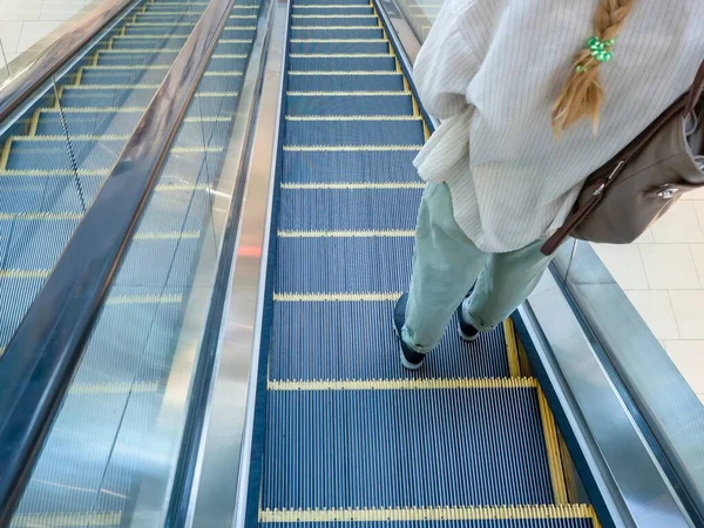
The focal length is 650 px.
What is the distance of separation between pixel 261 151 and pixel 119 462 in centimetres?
267

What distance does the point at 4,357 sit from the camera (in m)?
1.09

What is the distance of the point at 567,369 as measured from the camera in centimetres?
236

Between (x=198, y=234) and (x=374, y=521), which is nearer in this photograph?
(x=374, y=521)

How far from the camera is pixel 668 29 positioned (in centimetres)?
115

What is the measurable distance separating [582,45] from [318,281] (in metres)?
2.11

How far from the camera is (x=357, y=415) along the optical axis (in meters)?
2.42

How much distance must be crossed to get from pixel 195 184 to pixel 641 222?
1806 mm

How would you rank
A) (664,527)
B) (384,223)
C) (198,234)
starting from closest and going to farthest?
(664,527), (198,234), (384,223)

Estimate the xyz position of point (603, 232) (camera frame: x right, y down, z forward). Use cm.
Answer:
(60, -7, 155)

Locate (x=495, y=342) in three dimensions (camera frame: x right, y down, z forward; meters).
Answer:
(0.61, 0.33, 2.75)

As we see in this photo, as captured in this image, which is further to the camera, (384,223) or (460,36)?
(384,223)

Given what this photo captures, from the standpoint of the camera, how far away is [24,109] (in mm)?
1992

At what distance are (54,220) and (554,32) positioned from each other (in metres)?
1.77

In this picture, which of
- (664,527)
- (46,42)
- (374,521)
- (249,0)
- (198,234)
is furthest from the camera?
(249,0)

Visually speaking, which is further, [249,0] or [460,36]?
[249,0]

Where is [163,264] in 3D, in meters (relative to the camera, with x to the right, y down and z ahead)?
(-0.62, 0.00, 2.13)

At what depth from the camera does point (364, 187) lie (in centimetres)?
384

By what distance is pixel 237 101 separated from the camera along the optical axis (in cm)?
434

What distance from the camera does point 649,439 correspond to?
1.94 m

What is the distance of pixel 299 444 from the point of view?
232 cm

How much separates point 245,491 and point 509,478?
2.98 feet

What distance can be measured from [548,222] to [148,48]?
307 cm
